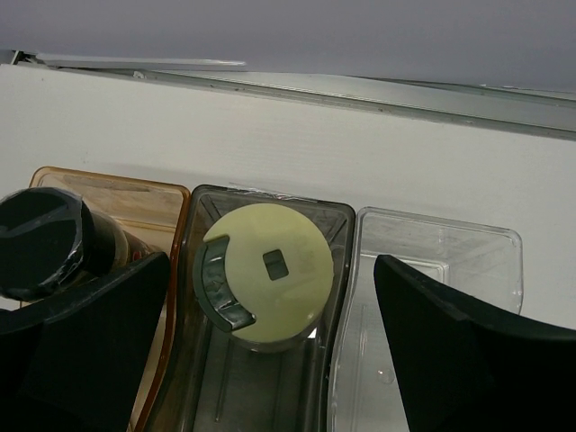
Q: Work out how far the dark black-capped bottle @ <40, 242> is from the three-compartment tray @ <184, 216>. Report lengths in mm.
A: ~61 mm
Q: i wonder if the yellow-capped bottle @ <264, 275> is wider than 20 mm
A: yes
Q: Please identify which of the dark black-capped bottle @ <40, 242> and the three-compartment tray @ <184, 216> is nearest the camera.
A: the dark black-capped bottle
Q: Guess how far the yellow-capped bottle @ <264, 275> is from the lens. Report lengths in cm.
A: ~11.6 cm
